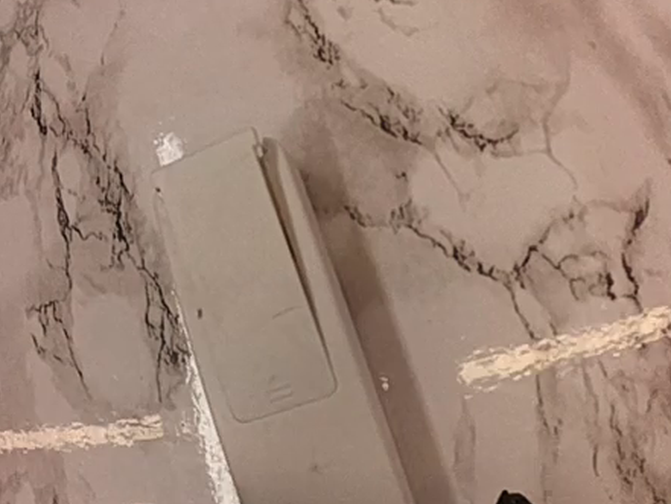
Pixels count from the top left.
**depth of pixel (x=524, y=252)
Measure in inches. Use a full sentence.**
The camera sees pixel (x=524, y=252) at a depth of 5 in.

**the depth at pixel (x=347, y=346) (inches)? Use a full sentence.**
The camera sees pixel (x=347, y=346) at a depth of 4 in.

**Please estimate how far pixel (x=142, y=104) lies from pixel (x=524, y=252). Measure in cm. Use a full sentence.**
Going straight from pixel (x=142, y=104) to pixel (x=524, y=252) covers 12 cm.

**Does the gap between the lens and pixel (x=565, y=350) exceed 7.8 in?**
No.

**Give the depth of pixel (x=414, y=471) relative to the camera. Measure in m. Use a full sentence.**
Pixel (x=414, y=471) is at a depth of 0.12 m.

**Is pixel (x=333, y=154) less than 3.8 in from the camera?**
No.

